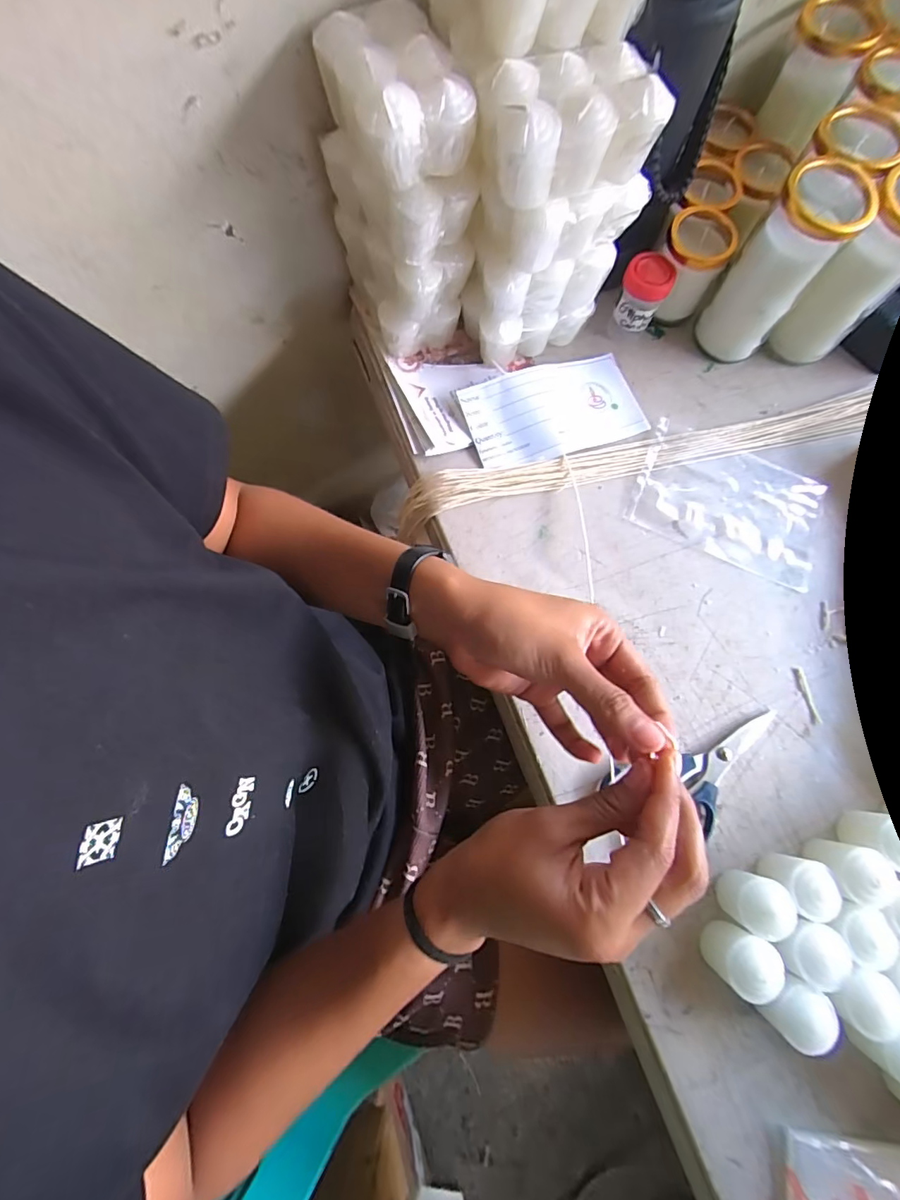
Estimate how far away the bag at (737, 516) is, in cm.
45.5
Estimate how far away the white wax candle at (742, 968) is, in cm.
33.9
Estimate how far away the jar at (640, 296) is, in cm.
46.2
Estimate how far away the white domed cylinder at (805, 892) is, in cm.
35.6
